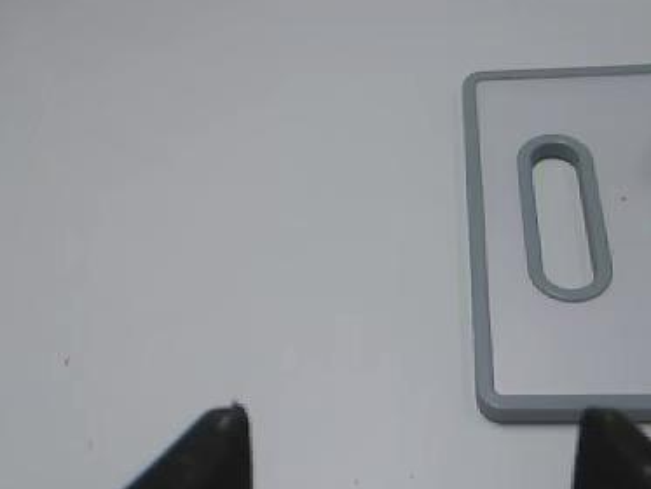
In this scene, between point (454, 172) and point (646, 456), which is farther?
point (454, 172)

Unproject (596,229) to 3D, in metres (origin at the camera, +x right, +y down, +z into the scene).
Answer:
(0.135, -0.007, 0.418)

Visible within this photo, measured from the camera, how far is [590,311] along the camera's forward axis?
388 mm

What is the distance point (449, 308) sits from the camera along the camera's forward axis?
40.7cm

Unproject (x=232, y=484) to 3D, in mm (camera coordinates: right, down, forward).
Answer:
(-11, 30, 108)

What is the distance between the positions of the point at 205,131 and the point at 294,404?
0.19 metres

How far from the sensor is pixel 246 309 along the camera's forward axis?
1.386 feet

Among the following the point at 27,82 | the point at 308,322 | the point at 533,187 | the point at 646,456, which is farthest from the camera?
the point at 27,82

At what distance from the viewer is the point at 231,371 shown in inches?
15.78

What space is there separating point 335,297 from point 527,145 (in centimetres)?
13.9

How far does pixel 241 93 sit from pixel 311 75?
0.145ft

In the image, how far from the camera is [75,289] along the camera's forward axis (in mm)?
446

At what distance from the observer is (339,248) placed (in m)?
0.44

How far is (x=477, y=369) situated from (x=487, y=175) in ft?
0.40

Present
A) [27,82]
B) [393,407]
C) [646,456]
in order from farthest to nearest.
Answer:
[27,82]
[393,407]
[646,456]

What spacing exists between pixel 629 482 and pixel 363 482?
0.28 m

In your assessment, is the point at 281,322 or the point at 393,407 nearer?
the point at 393,407

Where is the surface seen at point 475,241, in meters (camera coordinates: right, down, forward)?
(0.075, -0.001, 0.425)

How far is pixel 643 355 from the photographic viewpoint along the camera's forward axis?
1.214 feet

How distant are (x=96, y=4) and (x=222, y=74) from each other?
5.11 inches

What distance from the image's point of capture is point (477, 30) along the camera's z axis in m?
0.54

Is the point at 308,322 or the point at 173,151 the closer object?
the point at 308,322

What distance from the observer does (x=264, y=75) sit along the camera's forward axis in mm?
538
